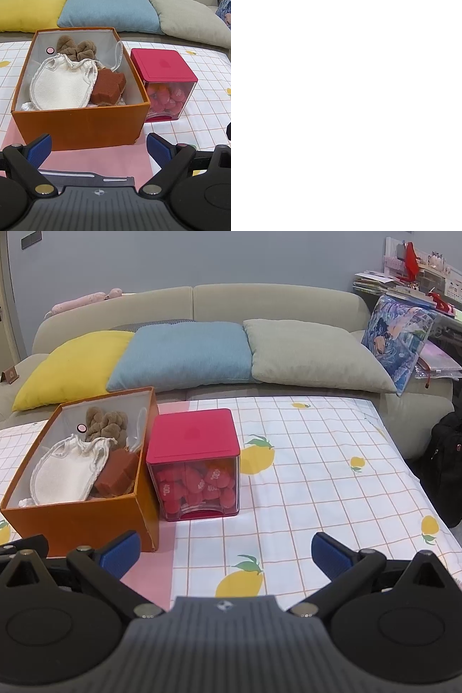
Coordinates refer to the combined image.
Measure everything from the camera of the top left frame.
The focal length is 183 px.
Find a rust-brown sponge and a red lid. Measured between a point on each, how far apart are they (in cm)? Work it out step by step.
Rust-brown sponge: at (109, 87), depth ≈ 33.7 cm
Red lid: at (163, 65), depth ≈ 34.7 cm
Gap in the image plane ≈ 11.8 cm
Depth gap = 34.7 − 33.7 = 1.0 cm
Distance = √(gap in the image plane² + depth gap²) = √(11.8² + 1.0²) = 11.8 cm
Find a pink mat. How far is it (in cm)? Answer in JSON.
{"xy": [98, 162], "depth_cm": 31.4}
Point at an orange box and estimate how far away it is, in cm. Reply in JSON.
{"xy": [81, 125], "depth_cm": 27.8}
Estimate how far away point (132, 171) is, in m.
0.30
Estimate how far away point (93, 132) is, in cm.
29.7
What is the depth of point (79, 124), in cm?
27.8
